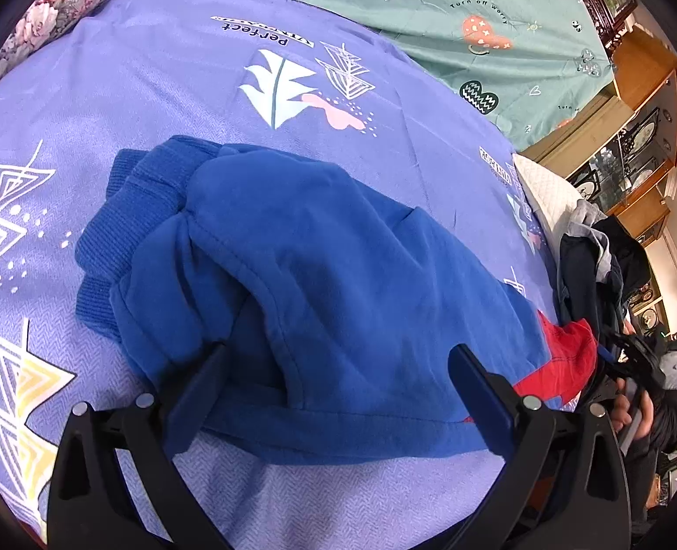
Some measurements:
The range from the camera to the spot at <246, 200> is 11.3 centimetres.
The camera is separated from the spot at <417, 389> by 12.2 centimetres.
Seen from the camera, the spot at <311, 67> lies at a depth of 29.6 centimetres.
Between the spot at <383, 483> and the spot at <421, 251>, the nearer to the camera turns out to be the spot at <383, 483>.
Of the spot at <525, 241> and the spot at <278, 379>, the camera is farther from the spot at <525, 241>.
